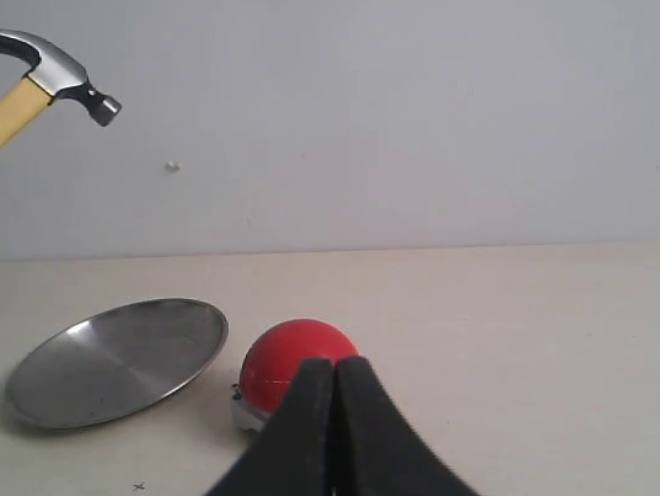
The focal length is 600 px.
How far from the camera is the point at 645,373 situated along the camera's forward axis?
0.464 metres

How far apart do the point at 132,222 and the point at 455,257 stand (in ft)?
1.507

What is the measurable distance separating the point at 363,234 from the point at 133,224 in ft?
1.115

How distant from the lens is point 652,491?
364 millimetres

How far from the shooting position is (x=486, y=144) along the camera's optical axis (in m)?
0.665

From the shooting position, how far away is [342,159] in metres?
0.723

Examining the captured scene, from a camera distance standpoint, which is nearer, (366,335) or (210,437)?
(210,437)

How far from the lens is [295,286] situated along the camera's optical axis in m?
0.704

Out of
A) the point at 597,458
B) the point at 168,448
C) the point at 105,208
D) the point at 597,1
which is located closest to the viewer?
the point at 597,458

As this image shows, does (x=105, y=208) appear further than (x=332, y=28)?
Yes

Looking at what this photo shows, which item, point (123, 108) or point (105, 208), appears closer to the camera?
point (123, 108)

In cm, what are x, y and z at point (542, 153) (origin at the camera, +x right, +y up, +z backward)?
(22.8, 10.2, -65.2)

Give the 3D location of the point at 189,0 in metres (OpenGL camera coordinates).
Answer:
(-0.159, 0.280, -0.685)

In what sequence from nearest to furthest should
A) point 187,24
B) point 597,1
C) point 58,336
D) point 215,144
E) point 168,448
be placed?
point 168,448, point 597,1, point 58,336, point 187,24, point 215,144

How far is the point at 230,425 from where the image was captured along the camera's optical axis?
1.589ft

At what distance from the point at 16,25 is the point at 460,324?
25.76 inches

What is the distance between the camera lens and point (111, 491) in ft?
1.441

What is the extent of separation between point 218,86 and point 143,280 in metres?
0.272

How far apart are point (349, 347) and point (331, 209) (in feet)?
1.111

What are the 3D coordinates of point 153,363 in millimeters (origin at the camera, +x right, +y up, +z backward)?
(-172, -112, -592)

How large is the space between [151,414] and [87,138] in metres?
0.452

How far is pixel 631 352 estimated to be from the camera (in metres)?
0.489

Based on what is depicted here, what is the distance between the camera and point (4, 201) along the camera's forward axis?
91.1 cm
